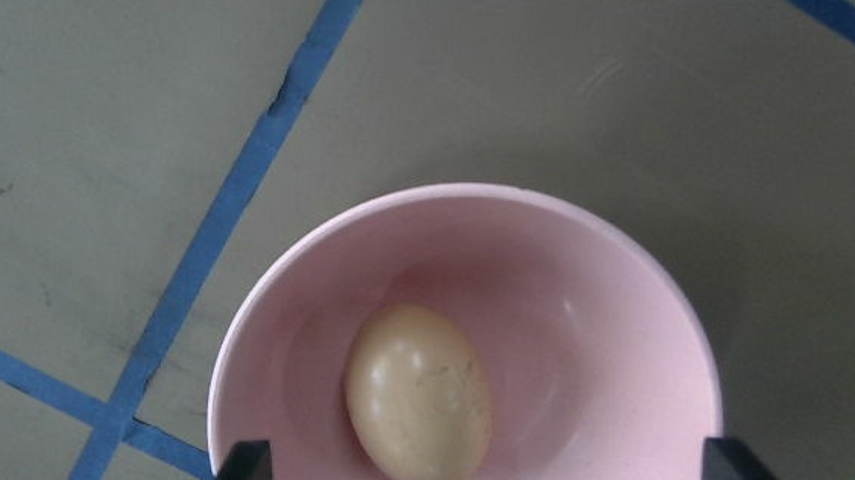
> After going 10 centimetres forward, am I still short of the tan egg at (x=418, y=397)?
no
